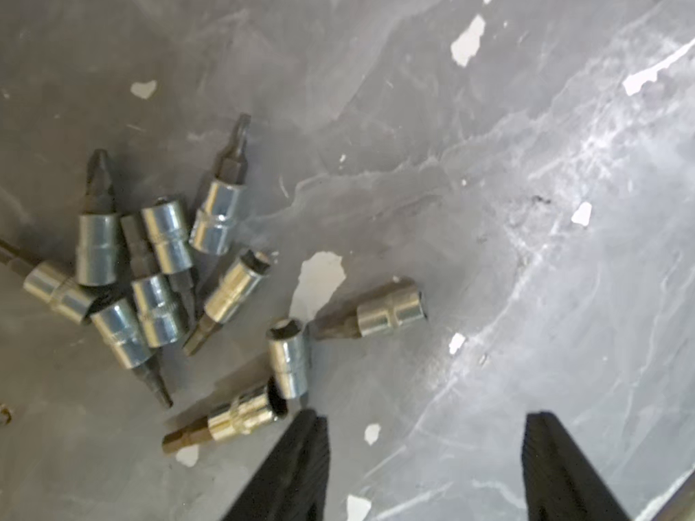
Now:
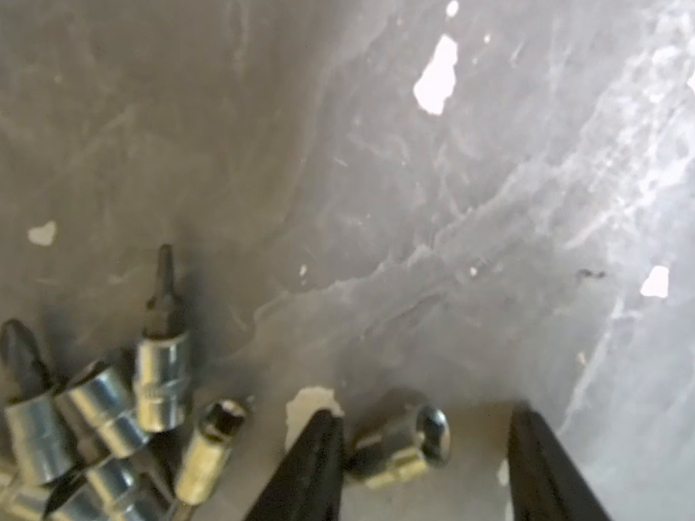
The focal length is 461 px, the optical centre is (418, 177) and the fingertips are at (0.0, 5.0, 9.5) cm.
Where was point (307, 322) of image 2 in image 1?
[335, 199]
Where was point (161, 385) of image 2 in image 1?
[220, 219]
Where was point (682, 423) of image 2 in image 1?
[583, 321]
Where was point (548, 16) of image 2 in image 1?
[545, 19]
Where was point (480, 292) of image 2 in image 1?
[465, 199]
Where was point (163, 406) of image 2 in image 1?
[216, 235]
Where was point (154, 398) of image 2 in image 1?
[212, 226]
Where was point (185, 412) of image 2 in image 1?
[229, 247]
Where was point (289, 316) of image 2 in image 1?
[323, 191]
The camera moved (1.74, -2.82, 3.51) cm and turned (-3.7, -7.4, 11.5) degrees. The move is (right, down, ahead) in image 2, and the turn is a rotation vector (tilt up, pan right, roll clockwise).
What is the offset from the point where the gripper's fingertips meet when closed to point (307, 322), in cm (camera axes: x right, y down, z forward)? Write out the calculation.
Same point in image 1: (335, 199)
Lens distortion: small
Without the rotation = (335, 199) rotated by (3.7, 7.4, -11.5) degrees = (398, 179)
Parallax in y = 179 - 322 = -143 px
Pixels from centre = 179 - 177 = 2 px
Depth = (focal length * move down - pixels from centre * move ahead) / parallax = (461 * (-2.82) - 2 * 3.51) / (-143) = (-1300.02 - 7.02) / (-143) = -1307.04 / (-143) = 9.1 cm
Right of the camera ~ -2.2 cm
Down from the camera ~ 2.7 cm
Offset = (right, down, depth) - fingertips = (-2.2, 2.7, 9.1) - (0.0, 5.0, 9.5) = (-2.2, -2.3, -0.4) cm
If I closed now, would that point be between the fingertips? no
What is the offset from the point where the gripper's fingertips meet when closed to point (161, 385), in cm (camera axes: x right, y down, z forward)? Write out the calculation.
Same point in image 1: (220, 219)
Lens distortion: small
Without the rotation = (220, 219) rotated by (3.7, 7.4, -11.5) degrees = (296, 219)
Parallax in y = 219 - 385 = -166 px
Pixels from centre = 219 - 177 = 42 px
Depth = (focal length * move down - pixels from centre * move ahead) / parallax = (461 * (-2.82) - 42 * 3.51) / (-166) = (-1300.02 - 147.42) / (-166) = -1447.44 / (-166) = 8.7 cm
Right of the camera ~ -4.9 cm
Down from the camera ~ 3.7 cm
Offset = (right, down, depth) - fingertips = (-4.9, 3.7, 8.7) - (0.0, 5.0, 9.5) = (-4.9, -1.3, -0.8) cm
If I closed now, would that point be between the fingertips? maybe
